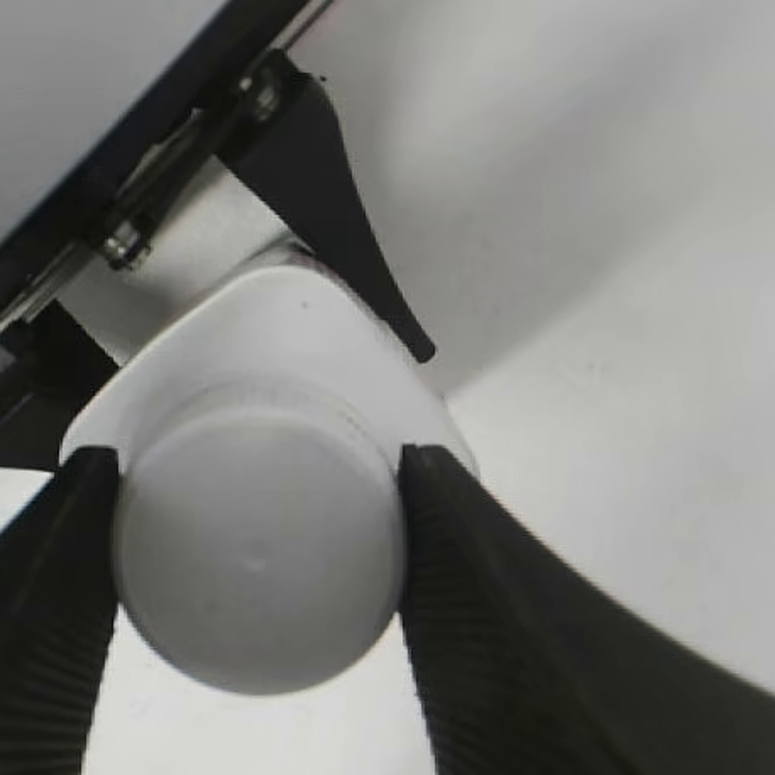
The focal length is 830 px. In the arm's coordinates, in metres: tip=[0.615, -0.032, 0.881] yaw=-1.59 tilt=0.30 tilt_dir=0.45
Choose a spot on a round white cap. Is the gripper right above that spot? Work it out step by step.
Round white cap: at (256, 547)
Spot straight below the gripper: (262, 511)
Gap right in the picture ≈ 0.002 m
Gap up in the picture ≈ 0.003 m
Picture right, in the arm's axes = (cos(yaw), sin(yaw)) = (cos(-1.59), sin(-1.59)) = (-0.019, -1.000)
Picture up, in the arm's axes = (-sin(yaw), cos(yaw)) = (1.000, -0.019)
Move = gap right * picture right + gap up * picture up = 0.002 * (-0.019, -1.000) + 0.003 * (1.000, -0.019) = (0.003, -0.002) m
Goal = tip + move = (0.615, -0.032) + (0.003, -0.002) = (0.618, -0.034) m
Length of the move = sqrt(0.003^2 + (-0.002)^2) = 0.004 m
Lined up (within 0.02 m)? 0.004 < 0.02, so yes
